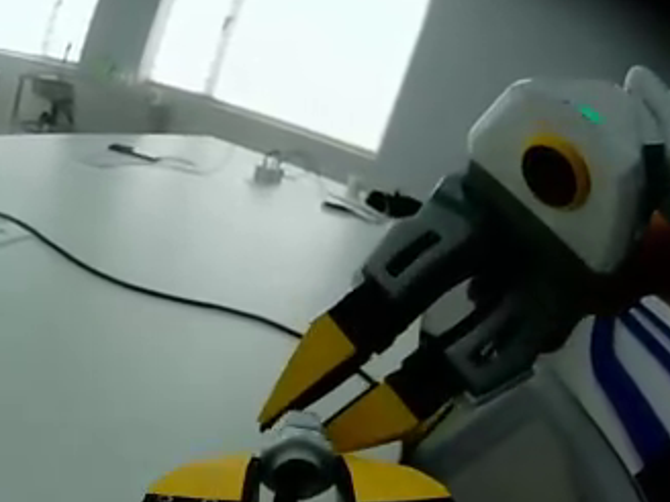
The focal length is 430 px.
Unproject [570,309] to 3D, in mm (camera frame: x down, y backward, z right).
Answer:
(23, -156, 96)

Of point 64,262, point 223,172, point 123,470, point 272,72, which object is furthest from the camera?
point 272,72

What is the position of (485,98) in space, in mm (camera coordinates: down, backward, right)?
(-868, -2272, 871)

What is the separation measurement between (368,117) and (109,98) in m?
1.482

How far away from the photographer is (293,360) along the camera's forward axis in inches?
6.36

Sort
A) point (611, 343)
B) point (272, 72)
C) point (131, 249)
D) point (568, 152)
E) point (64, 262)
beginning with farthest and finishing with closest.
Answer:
point (272, 72)
point (611, 343)
point (131, 249)
point (64, 262)
point (568, 152)

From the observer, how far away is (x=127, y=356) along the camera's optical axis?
392mm

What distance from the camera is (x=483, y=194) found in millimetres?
174

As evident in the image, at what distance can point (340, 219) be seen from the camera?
1336 mm

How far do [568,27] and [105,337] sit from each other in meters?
2.727

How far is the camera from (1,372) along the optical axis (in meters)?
0.287

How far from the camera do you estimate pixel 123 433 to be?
29.9 centimetres

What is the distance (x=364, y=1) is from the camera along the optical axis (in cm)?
235.3

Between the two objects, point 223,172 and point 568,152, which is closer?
point 568,152

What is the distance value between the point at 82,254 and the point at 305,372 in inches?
20.54

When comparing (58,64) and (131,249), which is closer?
(131,249)

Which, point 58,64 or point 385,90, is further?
point 58,64

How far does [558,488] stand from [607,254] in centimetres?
22.3

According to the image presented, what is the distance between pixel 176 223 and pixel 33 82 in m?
2.845

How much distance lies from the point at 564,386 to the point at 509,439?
6.6 centimetres

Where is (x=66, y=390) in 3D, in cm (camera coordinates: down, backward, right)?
(12.2, -31.1, -23.2)

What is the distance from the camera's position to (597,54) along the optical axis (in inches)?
80.01

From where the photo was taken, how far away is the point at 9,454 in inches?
8.75
